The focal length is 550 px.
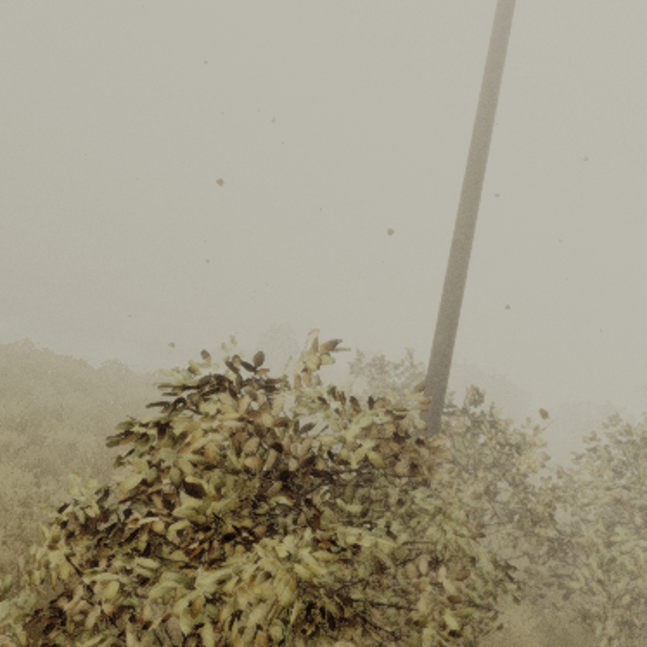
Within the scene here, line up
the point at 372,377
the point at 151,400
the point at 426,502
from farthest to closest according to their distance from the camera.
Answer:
the point at 151,400 > the point at 372,377 > the point at 426,502

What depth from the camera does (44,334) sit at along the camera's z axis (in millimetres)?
24615

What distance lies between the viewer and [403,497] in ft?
16.3

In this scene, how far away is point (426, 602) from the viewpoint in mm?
3436

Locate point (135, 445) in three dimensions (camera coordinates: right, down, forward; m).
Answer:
(-1.04, 0.69, 2.97)

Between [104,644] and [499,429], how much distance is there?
505 cm

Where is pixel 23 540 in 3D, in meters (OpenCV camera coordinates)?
(-3.11, 2.27, 5.46)

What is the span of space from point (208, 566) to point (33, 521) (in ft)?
13.7

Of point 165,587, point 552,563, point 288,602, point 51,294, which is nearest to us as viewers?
point 288,602

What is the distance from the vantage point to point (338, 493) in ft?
14.6

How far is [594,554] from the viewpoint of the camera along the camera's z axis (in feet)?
20.5

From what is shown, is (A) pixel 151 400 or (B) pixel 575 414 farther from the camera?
(B) pixel 575 414

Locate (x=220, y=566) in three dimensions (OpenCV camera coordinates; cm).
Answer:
(-53, 125, 270)

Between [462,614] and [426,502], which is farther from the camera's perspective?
[426,502]

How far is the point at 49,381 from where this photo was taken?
12.9m

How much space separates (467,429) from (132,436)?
16.4ft

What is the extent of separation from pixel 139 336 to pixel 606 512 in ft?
99.7

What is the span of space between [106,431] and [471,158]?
754 cm
